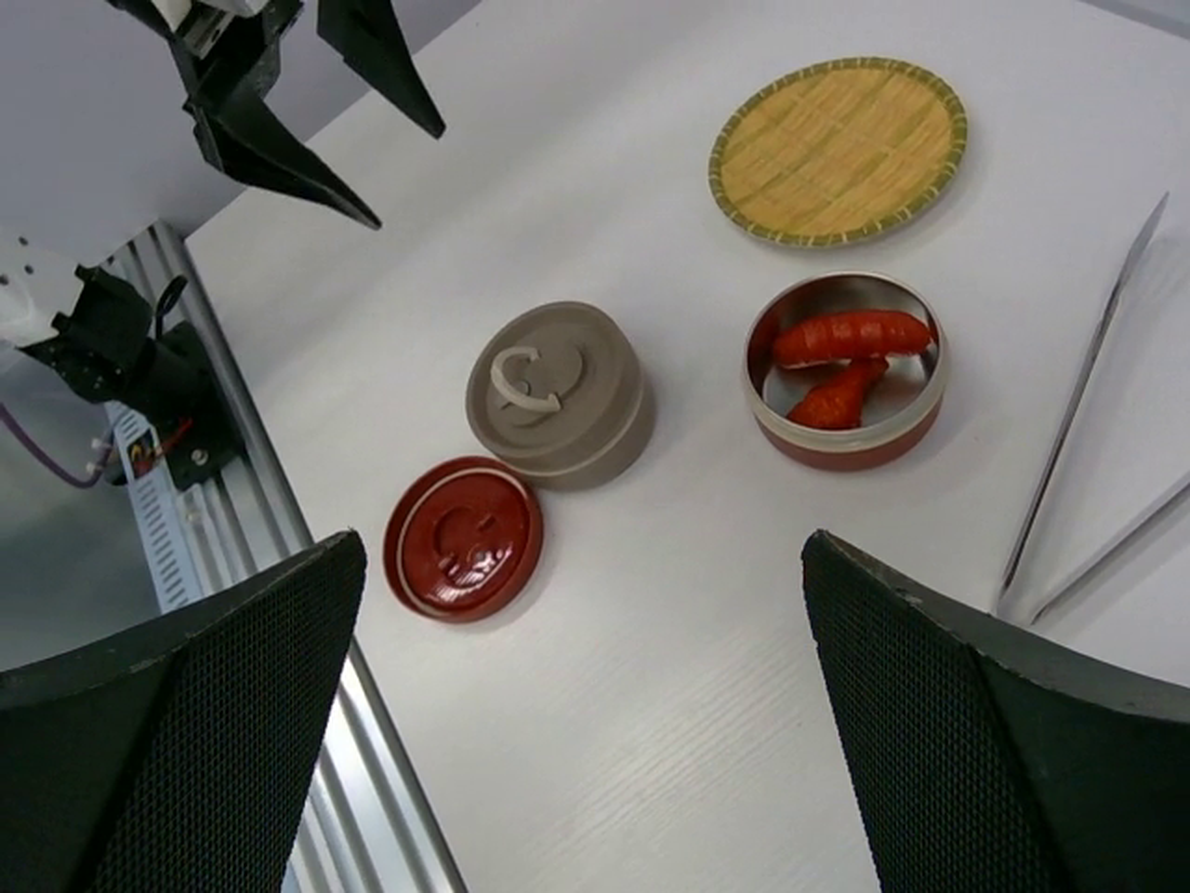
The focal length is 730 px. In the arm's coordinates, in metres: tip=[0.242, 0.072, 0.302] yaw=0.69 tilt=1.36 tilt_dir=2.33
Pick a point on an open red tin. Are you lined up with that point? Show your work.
Open red tin: at (848, 367)
Where the gripper would land if it went straight down: (755, 725)
Error right in the picture ≈ 0.080 m
Error up in the picture ≈ 0.197 m
Picture right, in the arm's axes = (cos(yaw), sin(yaw)) = (cos(0.69), sin(0.69)) = (0.771, 0.637)
Picture up, in the arm's axes = (-sin(yaw), cos(yaw)) = (-0.637, 0.771)
Move = error right · picture right + error up · picture up = 0.080 · (0.771, 0.637) + 0.197 · (-0.637, 0.771) = (-0.064, 0.203) m
Target = tip + move = (0.242, 0.072) + (-0.064, 0.203) = (0.178, 0.275) m
Distance to move = √((-0.064)² + 0.203²) = 0.213 m
Lined up (within 0.02 m)? 0.213 ≥ 0.02, so no
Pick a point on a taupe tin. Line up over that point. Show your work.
Taupe tin: at (555, 395)
Where the gripper would land if it went straight down: (755, 725)
Error right in the picture ≈ -0.097 m
Error up in the picture ≈ 0.192 m
Picture right, in the arm's axes = (cos(yaw), sin(yaw)) = (cos(0.69), sin(0.69)) = (0.771, 0.637)
Picture up, in the arm's axes = (-sin(yaw), cos(yaw)) = (-0.637, 0.771)
Move = error right · picture right + error up · picture up = -0.097 · (0.771, 0.637) + 0.192 · (-0.637, 0.771) = (-0.197, 0.086) m
Target = tip + move = (0.242, 0.072) + (-0.197, 0.086) = (0.045, 0.158) m
Distance to move = √((-0.197)² + 0.086²) = 0.215 m
Lined up already (within 0.02 m)? 0.215 ≥ 0.02, so no
